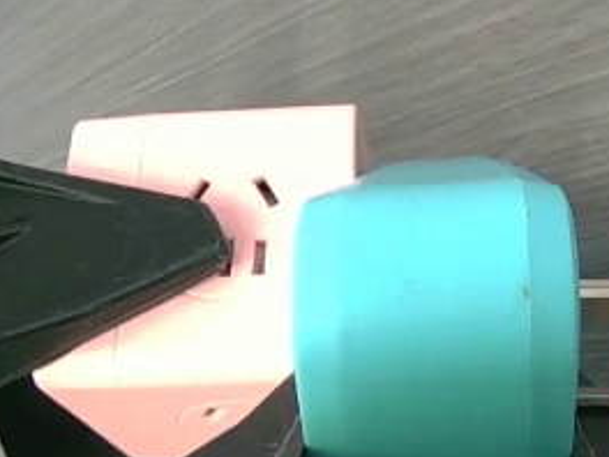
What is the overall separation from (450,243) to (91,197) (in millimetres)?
98

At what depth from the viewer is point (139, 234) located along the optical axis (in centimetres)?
16.9

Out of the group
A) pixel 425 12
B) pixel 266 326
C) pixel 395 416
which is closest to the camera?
pixel 395 416

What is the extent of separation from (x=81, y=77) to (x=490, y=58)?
307mm

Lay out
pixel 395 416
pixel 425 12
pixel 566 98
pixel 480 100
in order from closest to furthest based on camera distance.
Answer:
1. pixel 395 416
2. pixel 566 98
3. pixel 480 100
4. pixel 425 12

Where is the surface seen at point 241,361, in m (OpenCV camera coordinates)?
(-0.011, 0.023, 0.162)

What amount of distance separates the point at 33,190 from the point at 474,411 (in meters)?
0.111

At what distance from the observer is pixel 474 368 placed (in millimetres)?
91

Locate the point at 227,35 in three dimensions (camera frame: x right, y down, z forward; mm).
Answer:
(-31, -81, 399)

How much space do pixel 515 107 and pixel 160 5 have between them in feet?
0.842

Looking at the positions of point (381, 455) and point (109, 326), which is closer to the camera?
point (381, 455)

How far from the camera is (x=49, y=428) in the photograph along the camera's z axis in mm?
229

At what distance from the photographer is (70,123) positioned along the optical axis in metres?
0.514

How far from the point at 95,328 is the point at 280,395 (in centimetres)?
5.2

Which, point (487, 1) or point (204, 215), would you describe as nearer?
point (204, 215)

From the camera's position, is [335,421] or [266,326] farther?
[266,326]

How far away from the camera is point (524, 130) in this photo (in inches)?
9.66

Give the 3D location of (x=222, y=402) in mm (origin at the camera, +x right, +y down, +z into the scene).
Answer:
(-15, 32, 170)

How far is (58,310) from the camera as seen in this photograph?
163mm

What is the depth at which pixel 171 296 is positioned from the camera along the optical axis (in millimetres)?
170

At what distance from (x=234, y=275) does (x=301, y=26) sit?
0.203 m

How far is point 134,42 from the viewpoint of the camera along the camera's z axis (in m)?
0.472

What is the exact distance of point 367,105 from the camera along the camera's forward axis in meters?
0.306
